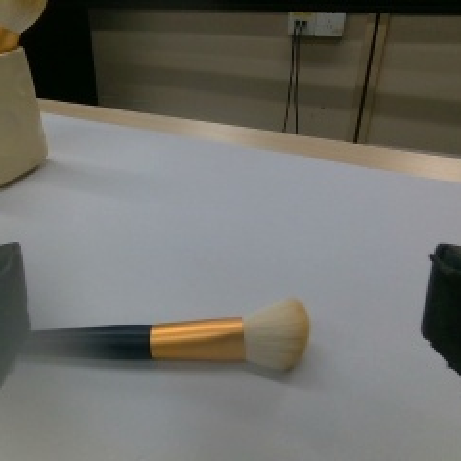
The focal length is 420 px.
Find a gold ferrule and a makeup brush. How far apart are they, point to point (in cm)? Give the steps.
Gold ferrule: at (204, 340), depth: about 20.3 cm
Makeup brush: at (260, 339), depth: about 19.6 cm
Gap across the image: about 2.6 cm
Depth gap = 20.3 - 19.6 = 0.7 cm
Straight-line distance = sqrt(gap across the image^2 + depth gap^2) = sqrt(2.6^2 + 0.7^2) = 2.7 cm
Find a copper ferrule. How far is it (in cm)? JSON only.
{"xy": [0, 39], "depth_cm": 34.4}
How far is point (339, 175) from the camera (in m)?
0.365
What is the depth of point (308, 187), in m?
0.351
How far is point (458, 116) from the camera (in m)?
1.285
